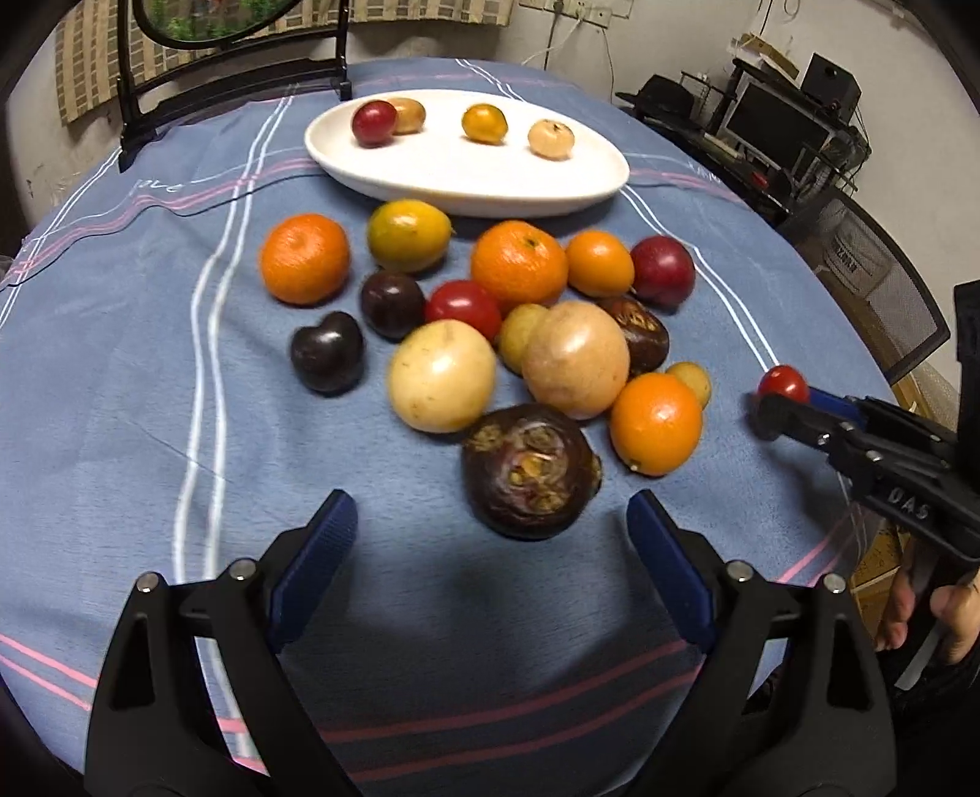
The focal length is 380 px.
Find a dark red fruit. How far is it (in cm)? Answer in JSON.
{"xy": [464, 300], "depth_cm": 14.4}
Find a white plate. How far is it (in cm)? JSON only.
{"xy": [467, 178], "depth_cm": 24.2}
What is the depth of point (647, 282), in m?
0.185
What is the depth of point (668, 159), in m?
0.348
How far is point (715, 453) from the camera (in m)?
0.152
